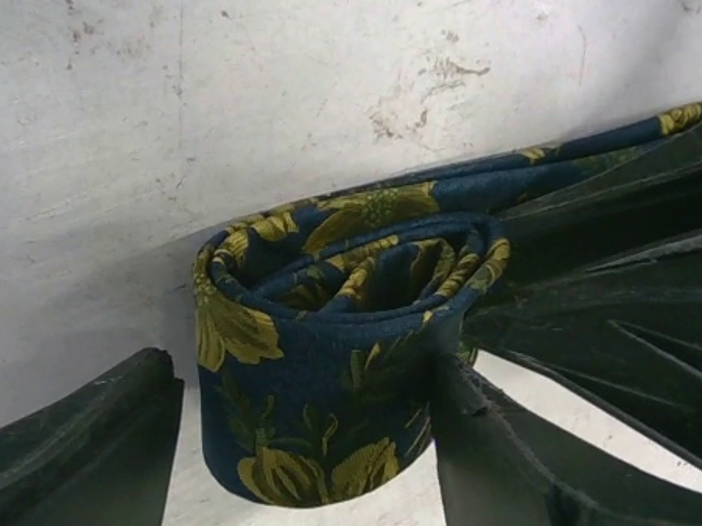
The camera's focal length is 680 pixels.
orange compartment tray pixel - Orange compartment tray not visible.
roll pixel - <321, 358>
